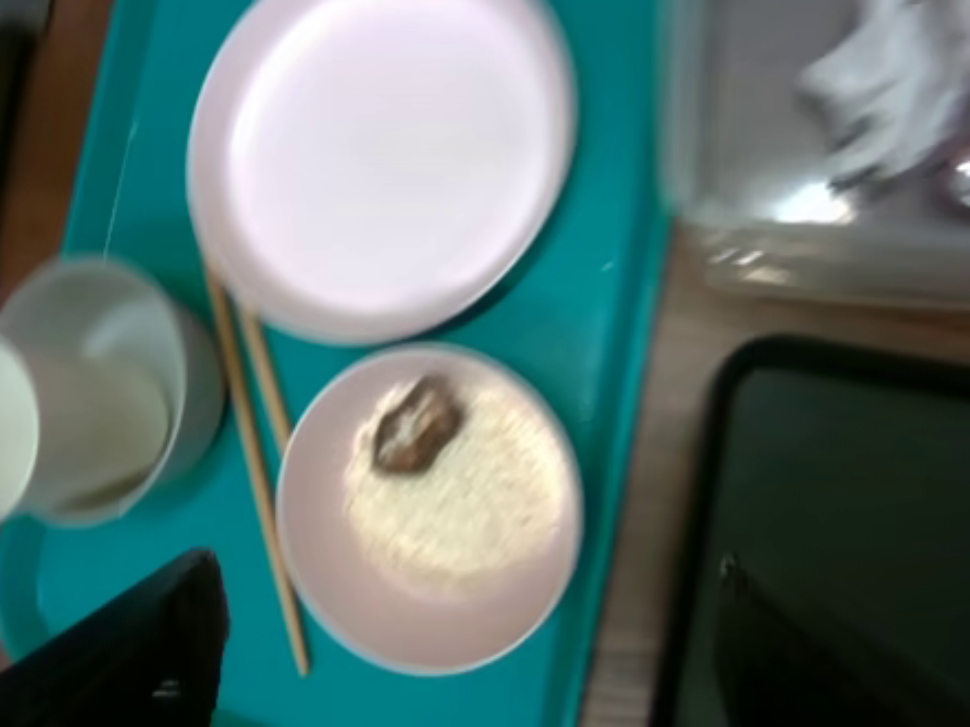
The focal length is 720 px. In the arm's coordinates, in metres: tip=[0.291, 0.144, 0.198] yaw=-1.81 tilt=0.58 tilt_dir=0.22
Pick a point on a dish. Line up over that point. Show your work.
Dish: pixel (380, 139)
Where the gripper would land: (605, 456)
Gap right in the picture ≈ -0.104 m
Gap up in the picture ≈ 0.142 m
Picture right, in the arm's axes = (cos(yaw), sin(yaw)) = (cos(-1.81), sin(-1.81)) = (-0.237, -0.972)
Picture up, in the arm's axes = (-sin(yaw), cos(yaw)) = (0.972, -0.237)
Move = gap right * picture right + gap up * picture up = -0.104 * (-0.237, -0.972) + 0.142 * (0.972, -0.237) = (0.163, 0.067) m
New position = tip + move = (0.291, 0.144) + (0.163, 0.067) = (0.454, 0.211) m
Distance to move = sqrt(0.163^2 + 0.067^2) = 0.176 m
Lined up before moving (within 0.02 m)? 0.176 >= 0.02, so no
